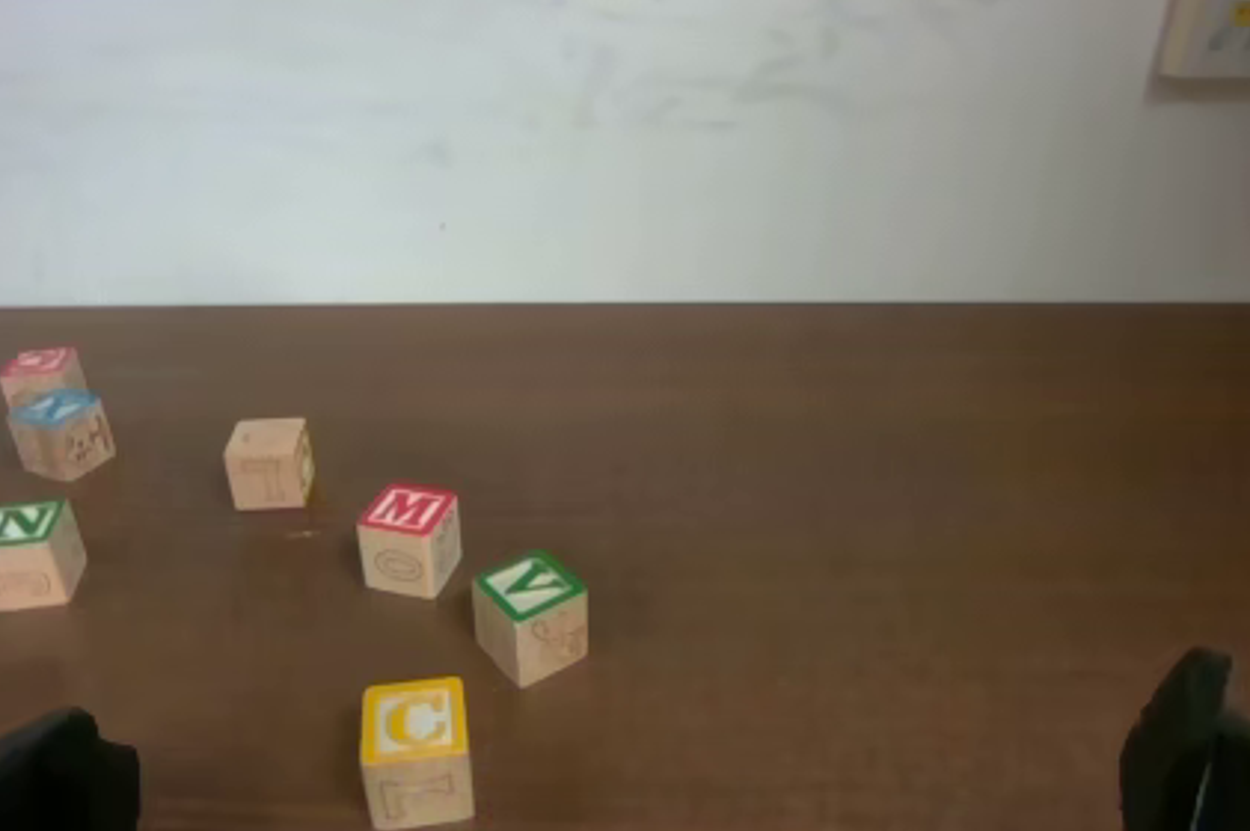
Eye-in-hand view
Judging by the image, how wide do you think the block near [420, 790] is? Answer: approximately 3.0 cm
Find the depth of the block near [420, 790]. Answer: approximately 28.2 cm
